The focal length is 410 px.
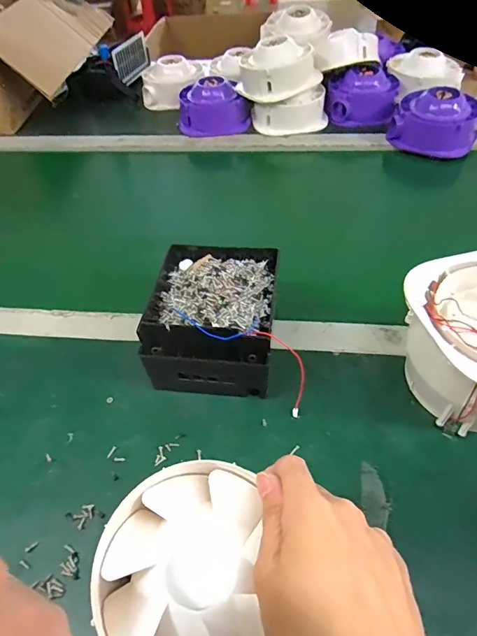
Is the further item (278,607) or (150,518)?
(150,518)

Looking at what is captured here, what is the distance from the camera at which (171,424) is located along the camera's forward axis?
38.3 cm

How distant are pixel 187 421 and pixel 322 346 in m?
0.158

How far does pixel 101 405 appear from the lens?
0.400 m

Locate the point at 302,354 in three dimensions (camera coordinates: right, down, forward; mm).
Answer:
(65, 37, 420)

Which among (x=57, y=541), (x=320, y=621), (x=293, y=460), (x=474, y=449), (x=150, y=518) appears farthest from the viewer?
(x=474, y=449)

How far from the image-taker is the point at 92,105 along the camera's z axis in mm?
909

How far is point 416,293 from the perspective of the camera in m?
0.343

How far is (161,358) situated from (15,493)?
0.548ft

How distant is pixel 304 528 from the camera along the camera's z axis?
19.8 centimetres

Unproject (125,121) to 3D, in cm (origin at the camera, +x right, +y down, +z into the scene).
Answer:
(-25.8, -45.0, 94.1)

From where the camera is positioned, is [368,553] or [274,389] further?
[274,389]

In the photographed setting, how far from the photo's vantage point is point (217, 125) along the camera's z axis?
78.6 centimetres

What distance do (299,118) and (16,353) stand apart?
23.83 inches

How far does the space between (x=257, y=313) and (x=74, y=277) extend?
1.052 m

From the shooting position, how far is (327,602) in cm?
17.4

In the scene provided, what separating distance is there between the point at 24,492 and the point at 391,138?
0.733 m

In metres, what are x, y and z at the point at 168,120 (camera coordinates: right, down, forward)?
(-0.163, -0.459, 0.958)

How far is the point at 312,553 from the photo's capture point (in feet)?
0.621

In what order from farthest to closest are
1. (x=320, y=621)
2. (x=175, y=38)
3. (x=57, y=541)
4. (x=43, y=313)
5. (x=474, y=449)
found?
(x=175, y=38) → (x=43, y=313) → (x=474, y=449) → (x=57, y=541) → (x=320, y=621)

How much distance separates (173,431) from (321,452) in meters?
0.134

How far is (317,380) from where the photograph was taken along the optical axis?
1.319 ft

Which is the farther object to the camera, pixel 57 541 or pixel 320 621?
pixel 57 541
